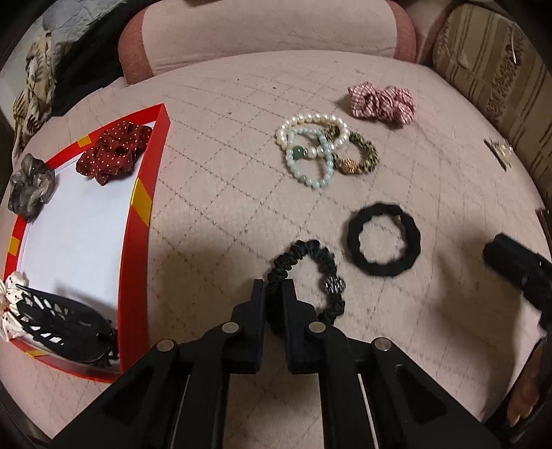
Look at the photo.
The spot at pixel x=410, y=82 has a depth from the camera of 0.266 m.
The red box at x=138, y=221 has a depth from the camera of 0.128 m.
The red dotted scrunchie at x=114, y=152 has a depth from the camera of 0.149 m.
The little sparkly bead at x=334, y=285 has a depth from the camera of 0.124 m.
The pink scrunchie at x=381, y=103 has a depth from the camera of 0.181 m.
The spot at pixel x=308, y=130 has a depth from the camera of 0.190 m.
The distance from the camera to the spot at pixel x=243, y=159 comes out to 0.177 m.
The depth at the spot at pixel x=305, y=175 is 0.164 m.
